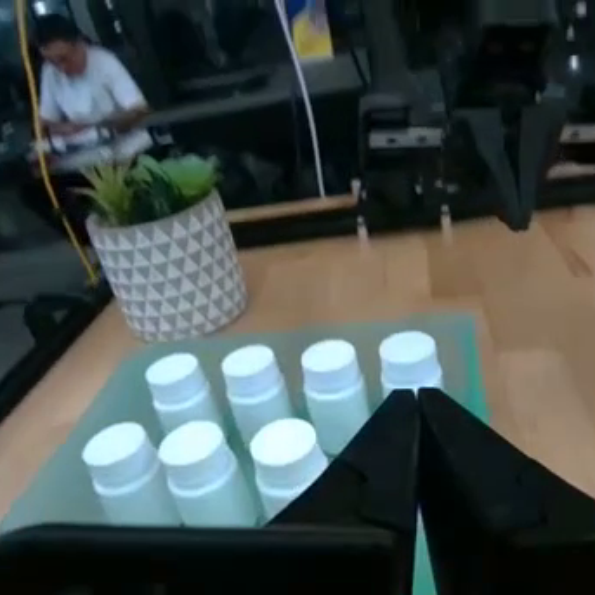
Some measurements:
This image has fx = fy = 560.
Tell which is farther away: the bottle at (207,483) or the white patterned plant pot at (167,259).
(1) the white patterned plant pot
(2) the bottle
1
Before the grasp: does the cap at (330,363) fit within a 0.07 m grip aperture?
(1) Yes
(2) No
1
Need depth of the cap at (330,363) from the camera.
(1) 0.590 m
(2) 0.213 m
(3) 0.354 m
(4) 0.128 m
3
